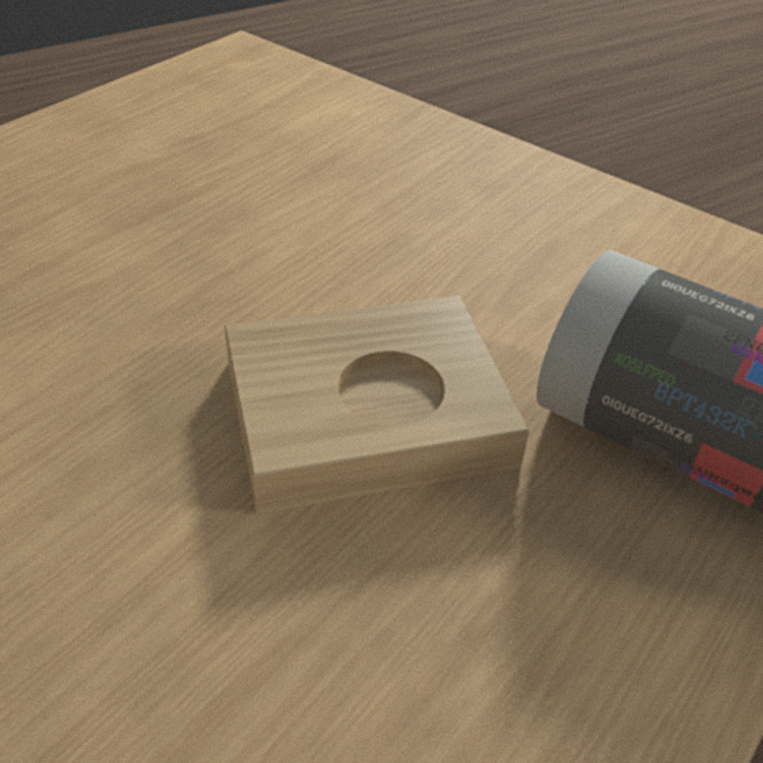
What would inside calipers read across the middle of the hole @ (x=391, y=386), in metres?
0.031 m.
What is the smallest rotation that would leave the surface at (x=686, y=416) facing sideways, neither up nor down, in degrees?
18 degrees.
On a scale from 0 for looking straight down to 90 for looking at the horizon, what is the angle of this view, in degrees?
47 degrees.
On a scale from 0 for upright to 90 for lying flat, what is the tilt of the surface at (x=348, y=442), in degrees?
90 degrees.
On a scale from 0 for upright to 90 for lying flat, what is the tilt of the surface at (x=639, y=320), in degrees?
60 degrees.
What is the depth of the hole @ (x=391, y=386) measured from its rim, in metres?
0.005 m.
